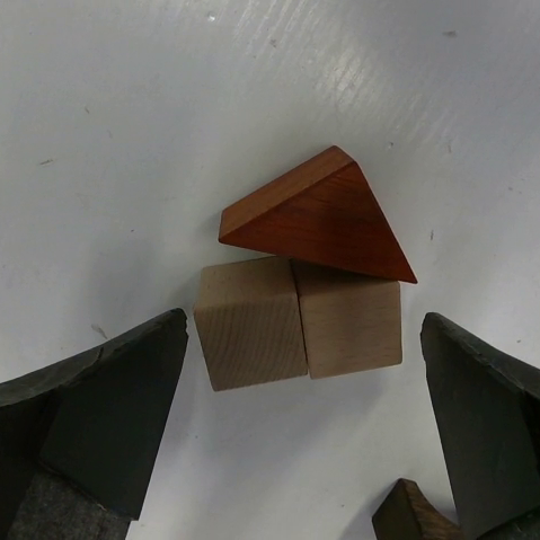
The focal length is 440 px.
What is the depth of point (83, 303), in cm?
14.7
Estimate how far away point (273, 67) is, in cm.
12.7
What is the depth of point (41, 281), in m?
0.142
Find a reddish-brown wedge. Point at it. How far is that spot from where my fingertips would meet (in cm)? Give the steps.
Where the fingertips would meet: pixel (302, 322), depth ≈ 14.9 cm
Reddish-brown wedge: pixel (320, 219), depth ≈ 11.7 cm
Ahead = object depth - fingertip depth = 11.7 - 14.9 = -3.2 cm
Right of the fingertips ≈ 0.6 cm
Down from the fingertips ≈ -3.1 cm
Total distance = √(ahead² + right² + down²) = √((-3.2)² + 0.6² + (-3.1)²) = 4.5 cm
